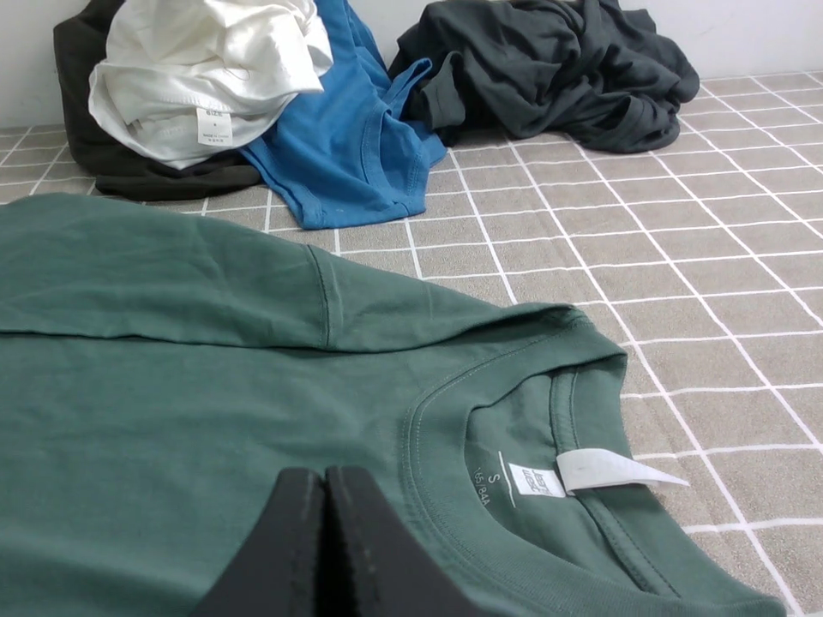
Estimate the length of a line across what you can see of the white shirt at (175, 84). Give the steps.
Physical size ≈ 17.7 cm
Edge pixels: (90, 84), (320, 84)
Size in pixels = 320 − 90 = 230 px
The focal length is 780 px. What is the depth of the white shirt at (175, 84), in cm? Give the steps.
Depth = focal length × physical size ÷ size in pixels = 780 × 17.7 ÷ 230 = 60.0 cm
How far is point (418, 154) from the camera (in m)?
0.570
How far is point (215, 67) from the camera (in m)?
0.581
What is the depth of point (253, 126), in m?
0.589
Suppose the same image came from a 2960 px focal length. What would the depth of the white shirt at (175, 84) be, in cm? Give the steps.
Depth = focal length × physical size ÷ size in pixels = 2960 × 17.7 ÷ 230 = 227.8 cm
